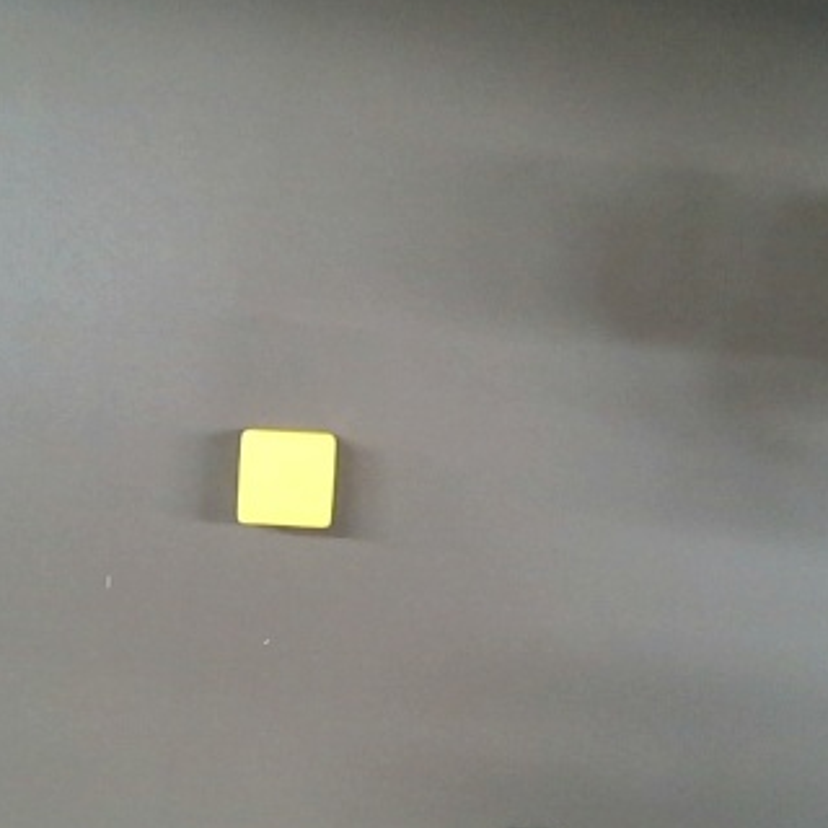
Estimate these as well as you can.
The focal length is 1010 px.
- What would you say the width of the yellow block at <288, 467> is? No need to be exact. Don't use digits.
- Five centimetres
